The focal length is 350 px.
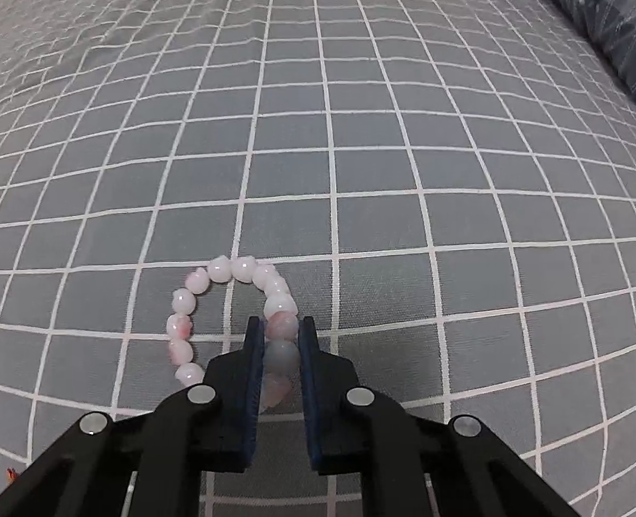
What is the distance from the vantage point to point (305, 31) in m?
0.276

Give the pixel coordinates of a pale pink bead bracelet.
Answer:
(219, 271)

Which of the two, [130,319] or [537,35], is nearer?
[130,319]

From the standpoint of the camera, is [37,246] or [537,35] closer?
[37,246]

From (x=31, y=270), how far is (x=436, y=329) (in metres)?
0.226

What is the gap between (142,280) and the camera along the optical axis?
15.8 centimetres

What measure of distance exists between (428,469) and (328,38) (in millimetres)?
322

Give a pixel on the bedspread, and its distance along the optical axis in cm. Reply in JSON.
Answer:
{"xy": [331, 101], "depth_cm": 22.7}

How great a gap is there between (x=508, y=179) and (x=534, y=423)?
0.480ft

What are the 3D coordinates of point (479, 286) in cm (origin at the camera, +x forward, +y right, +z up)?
(16.3, 8.2, -1.5)

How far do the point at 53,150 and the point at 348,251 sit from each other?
233 millimetres

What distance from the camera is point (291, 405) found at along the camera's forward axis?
13.5cm

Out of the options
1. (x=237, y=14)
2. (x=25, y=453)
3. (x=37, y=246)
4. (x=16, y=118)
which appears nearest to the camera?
(x=25, y=453)

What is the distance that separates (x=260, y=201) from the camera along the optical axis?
183mm

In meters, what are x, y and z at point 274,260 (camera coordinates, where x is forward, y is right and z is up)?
(0.167, -0.021, -0.001)

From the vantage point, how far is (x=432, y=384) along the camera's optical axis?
141 millimetres

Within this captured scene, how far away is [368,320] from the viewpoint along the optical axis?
154 mm

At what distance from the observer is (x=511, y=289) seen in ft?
0.533

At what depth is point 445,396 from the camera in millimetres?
138
